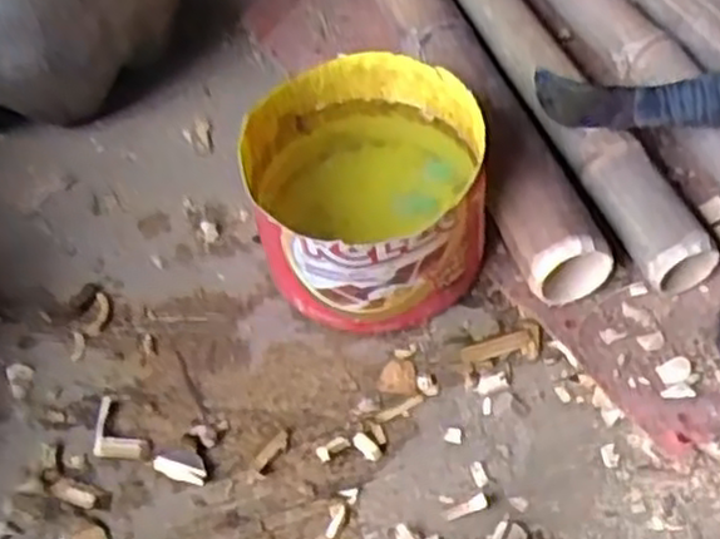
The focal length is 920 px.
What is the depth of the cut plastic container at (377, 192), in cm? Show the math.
Edge pixels: (362, 52), (362, 334)
True span ≈ 18.3 cm
Span in pixels = 334 - 52 = 282 px
Depth = focal length × true span / span in pixels = 920 × 18.3 / 282 = 59.7 cm
